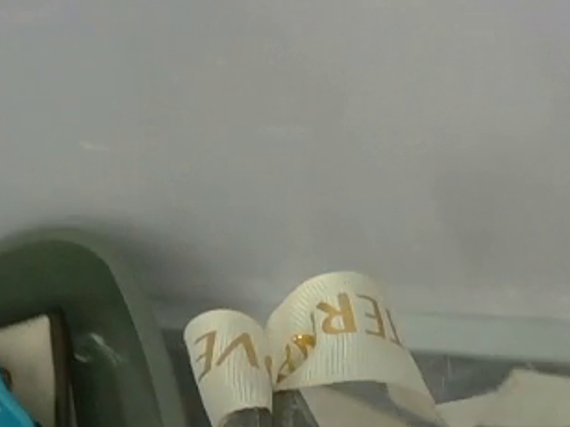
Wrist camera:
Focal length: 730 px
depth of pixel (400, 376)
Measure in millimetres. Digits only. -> 140
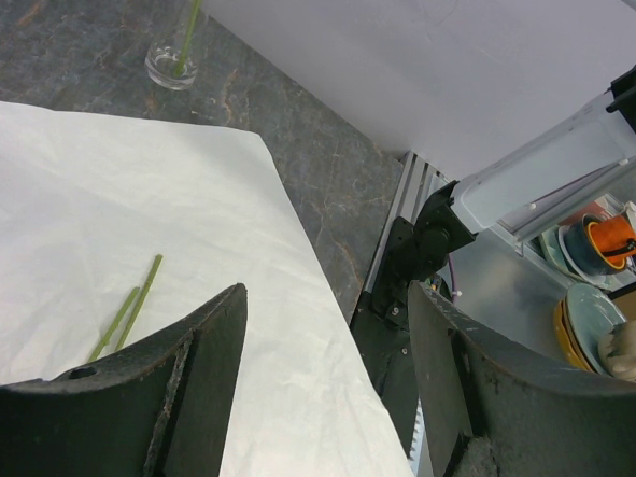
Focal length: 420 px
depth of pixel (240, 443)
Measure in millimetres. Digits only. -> 385
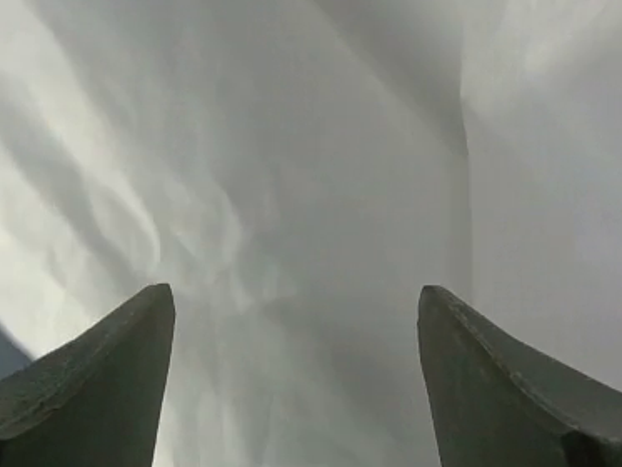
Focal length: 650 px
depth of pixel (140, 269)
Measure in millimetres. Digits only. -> 179
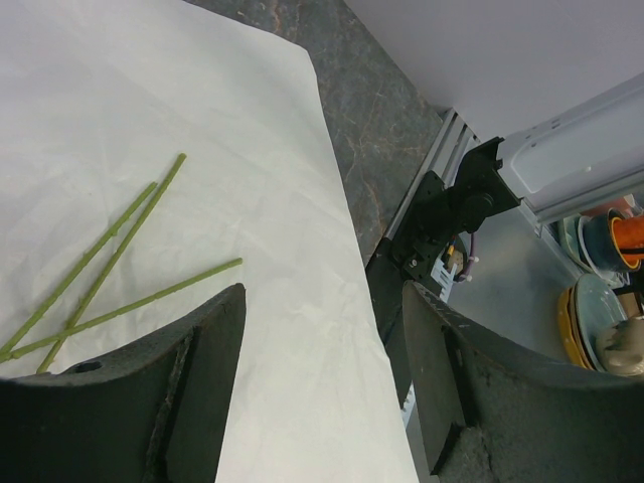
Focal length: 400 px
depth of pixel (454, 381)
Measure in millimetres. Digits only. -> 90
